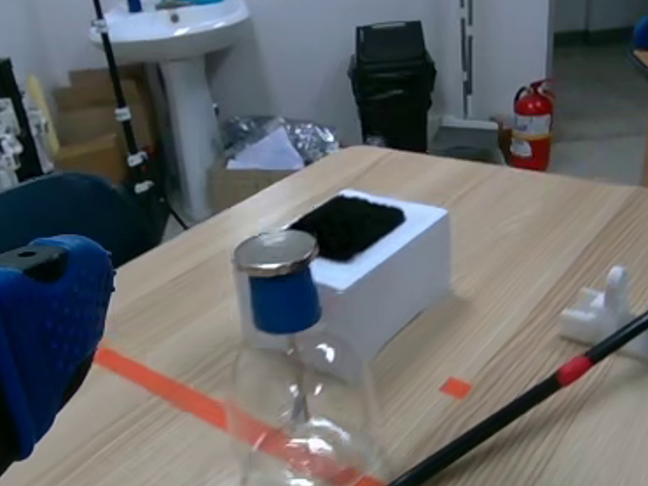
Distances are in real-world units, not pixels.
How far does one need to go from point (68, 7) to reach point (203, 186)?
0.800 metres

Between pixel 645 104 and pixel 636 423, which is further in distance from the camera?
pixel 645 104

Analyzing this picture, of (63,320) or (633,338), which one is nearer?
(63,320)

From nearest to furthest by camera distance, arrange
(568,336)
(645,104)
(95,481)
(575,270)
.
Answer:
(95,481)
(568,336)
(575,270)
(645,104)

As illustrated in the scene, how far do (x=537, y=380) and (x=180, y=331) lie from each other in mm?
303

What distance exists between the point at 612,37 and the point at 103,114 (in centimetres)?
378.1

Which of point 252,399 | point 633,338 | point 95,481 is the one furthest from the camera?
point 633,338

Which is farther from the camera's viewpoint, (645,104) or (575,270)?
(645,104)

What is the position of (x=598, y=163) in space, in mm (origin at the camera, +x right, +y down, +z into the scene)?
(1215, -351, 3063)

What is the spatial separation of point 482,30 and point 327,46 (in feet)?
2.159

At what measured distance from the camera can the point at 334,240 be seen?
55.2cm

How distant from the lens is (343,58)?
288.0cm

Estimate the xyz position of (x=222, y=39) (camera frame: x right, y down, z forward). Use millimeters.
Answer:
(-364, -730, 2504)

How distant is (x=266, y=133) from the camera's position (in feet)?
9.320

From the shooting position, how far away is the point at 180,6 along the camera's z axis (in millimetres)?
2750

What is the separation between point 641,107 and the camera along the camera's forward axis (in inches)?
146.85

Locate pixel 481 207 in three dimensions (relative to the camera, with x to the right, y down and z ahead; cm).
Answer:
(18.0, -4.0, 79.0)

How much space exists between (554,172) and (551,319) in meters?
2.608

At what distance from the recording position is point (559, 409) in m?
0.472

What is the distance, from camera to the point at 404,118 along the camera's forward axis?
2689 millimetres

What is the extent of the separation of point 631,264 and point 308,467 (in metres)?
0.399

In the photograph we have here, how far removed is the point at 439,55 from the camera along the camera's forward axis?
293.5cm

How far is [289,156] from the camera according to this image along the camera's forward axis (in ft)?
8.834
